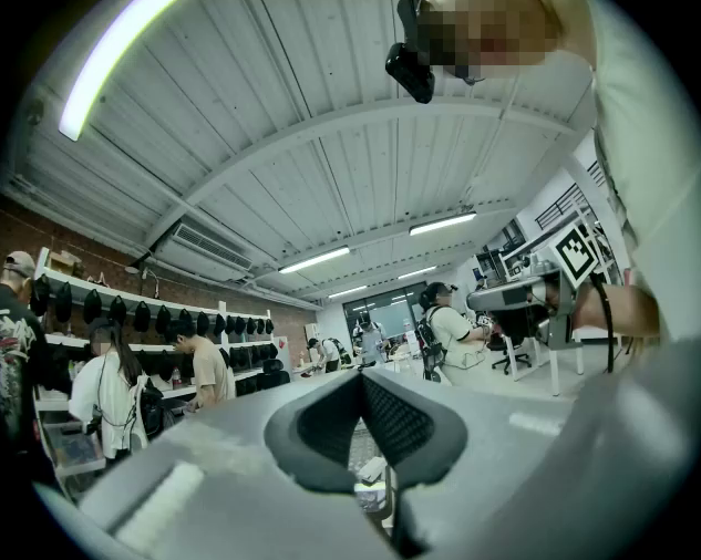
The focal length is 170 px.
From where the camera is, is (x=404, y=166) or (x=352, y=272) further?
(x=352, y=272)

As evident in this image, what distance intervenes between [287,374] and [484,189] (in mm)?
3951

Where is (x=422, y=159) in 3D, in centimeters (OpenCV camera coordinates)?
(79.1, -134.8, 155.5)

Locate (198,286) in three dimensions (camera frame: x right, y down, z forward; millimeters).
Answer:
(-2342, 73, 2074)

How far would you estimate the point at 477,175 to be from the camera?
5.778ft

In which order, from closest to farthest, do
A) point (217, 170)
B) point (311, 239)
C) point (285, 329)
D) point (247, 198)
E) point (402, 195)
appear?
point (217, 170) → point (247, 198) → point (402, 195) → point (311, 239) → point (285, 329)

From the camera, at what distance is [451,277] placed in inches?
195.13

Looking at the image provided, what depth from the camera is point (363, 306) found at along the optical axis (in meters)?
5.068

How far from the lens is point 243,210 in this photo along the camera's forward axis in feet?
5.651

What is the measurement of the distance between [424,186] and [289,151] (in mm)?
1675

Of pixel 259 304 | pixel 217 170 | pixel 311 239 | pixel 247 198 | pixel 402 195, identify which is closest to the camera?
pixel 217 170

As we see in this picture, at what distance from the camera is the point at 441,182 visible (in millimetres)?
1895

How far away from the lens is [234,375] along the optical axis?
1670mm

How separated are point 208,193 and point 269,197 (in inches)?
25.66

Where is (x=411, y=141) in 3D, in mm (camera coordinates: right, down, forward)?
(593, -1385, 1333)

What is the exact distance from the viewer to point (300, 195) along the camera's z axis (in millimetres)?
1772

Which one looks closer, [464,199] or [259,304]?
[464,199]

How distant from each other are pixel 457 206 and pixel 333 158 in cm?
220.1

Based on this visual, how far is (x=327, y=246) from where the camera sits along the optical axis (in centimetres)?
281.6

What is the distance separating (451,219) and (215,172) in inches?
112.14

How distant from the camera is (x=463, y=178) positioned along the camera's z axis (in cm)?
183.7

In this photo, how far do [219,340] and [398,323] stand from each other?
14.844ft

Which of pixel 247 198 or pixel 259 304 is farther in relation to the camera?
pixel 259 304
